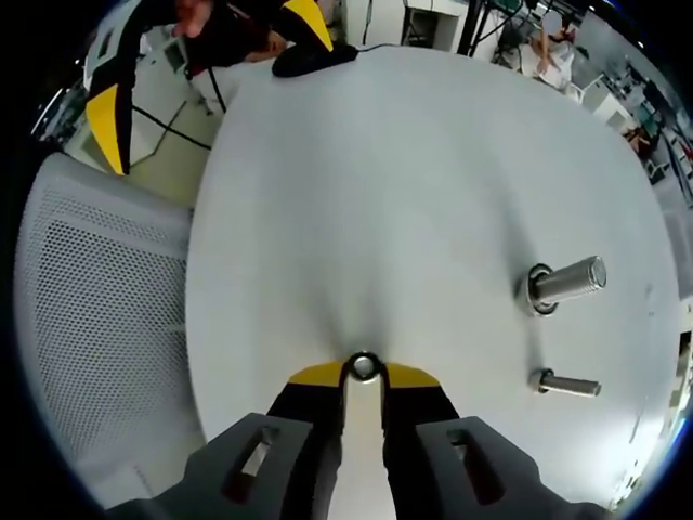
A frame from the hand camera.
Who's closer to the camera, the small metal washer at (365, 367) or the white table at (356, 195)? small metal washer
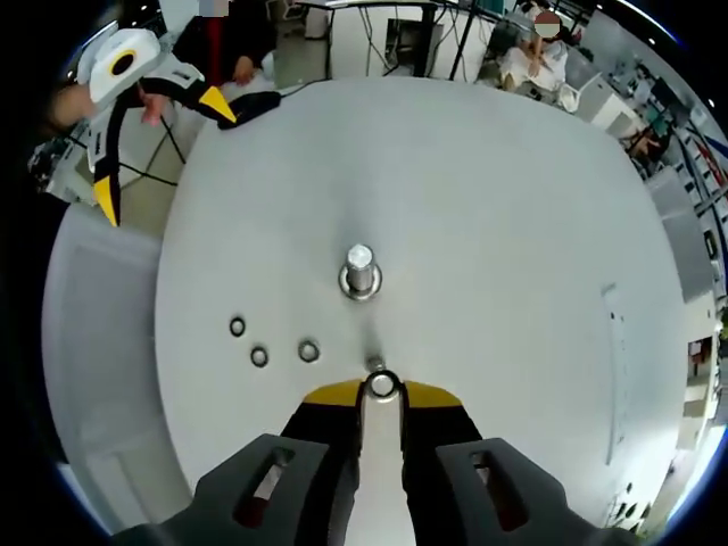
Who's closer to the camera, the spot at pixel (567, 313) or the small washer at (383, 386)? small washer at (383, 386)
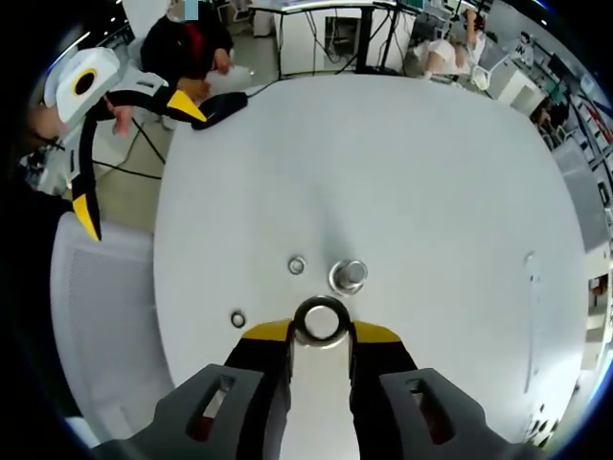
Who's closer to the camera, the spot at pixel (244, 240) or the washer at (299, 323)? washer at (299, 323)
